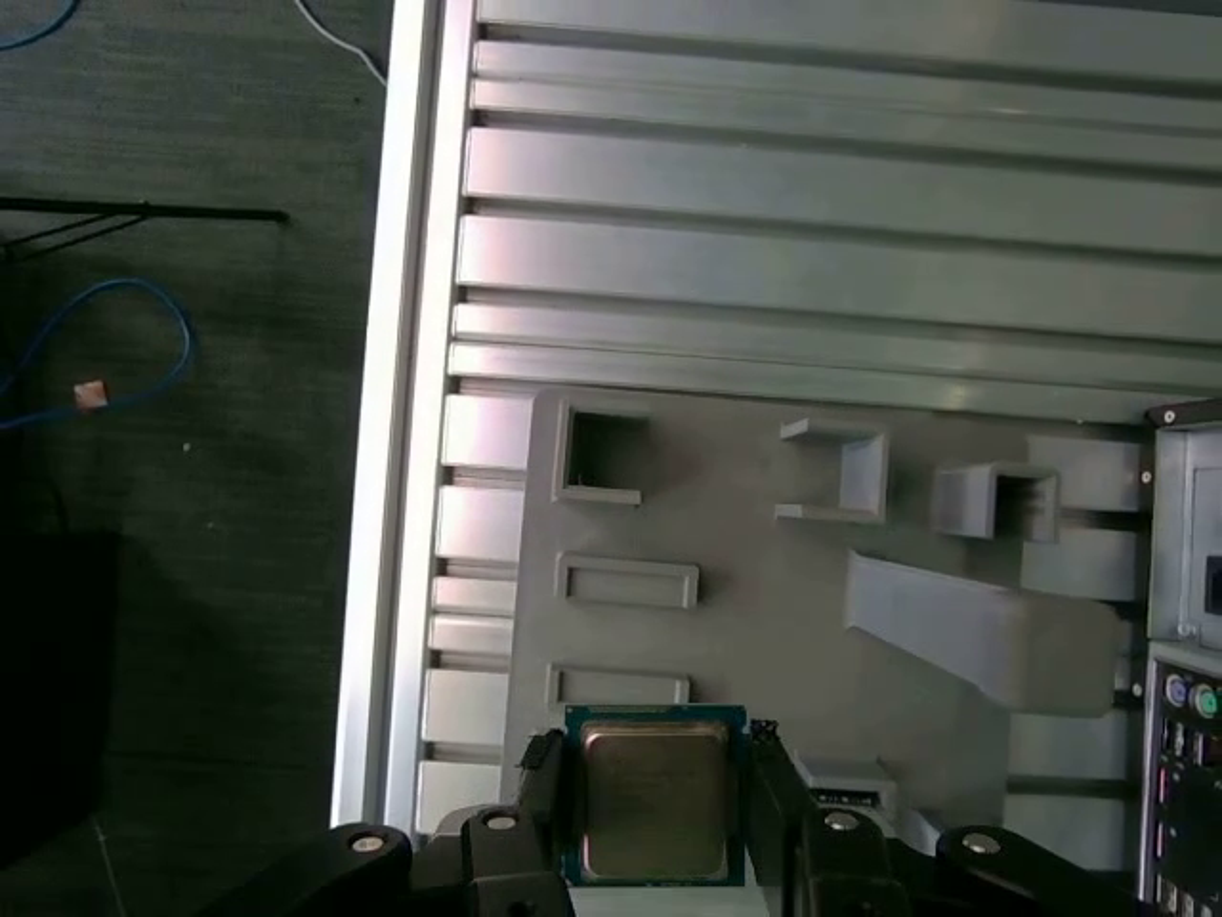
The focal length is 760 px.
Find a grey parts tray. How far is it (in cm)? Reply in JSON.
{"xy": [673, 593], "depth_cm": 31.6}
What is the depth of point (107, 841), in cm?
116.2
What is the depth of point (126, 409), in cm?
117.9
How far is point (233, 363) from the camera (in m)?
1.188
